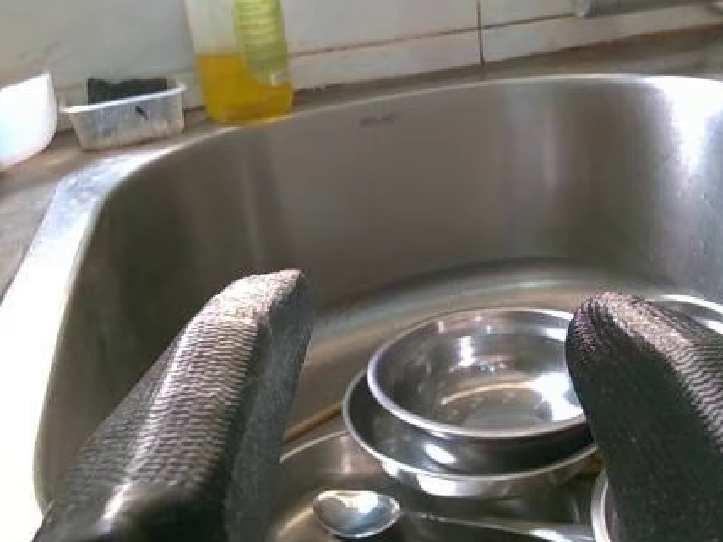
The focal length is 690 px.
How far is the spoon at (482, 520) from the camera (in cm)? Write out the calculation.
Actual size ≈ 15.2 cm
Opposite edges: (312, 512), (591, 526)
Size in the image = √((591 − 312)² + (526 − 512)²) = 279 px
Depth = focal length × actual size / size in the image = 690 × 15.2 / 279 = 37.6 cm
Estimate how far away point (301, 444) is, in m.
0.417
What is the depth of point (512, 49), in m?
0.642
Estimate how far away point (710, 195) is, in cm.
50.9
